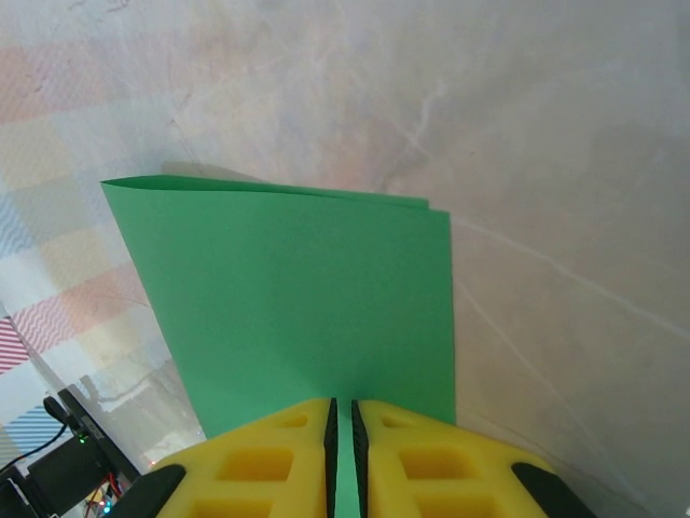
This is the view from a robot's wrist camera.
In the actual world, the surface at (419, 119) is how far from the surface at (204, 18)?
1. 44 mm 2. 281 mm 3. 151 mm 4. 81 mm
1

Camera-to-surface at (204, 18) range?
1. 71 mm 2. 105 mm
1

Say the depth of the surface at (419, 119).
1. 33 mm 2. 53 mm
2

Along the viewing direction, how far away is the surface at (94, 41)?
1. 99 mm 2. 24 mm 3. 200 mm 4. 49 mm
1

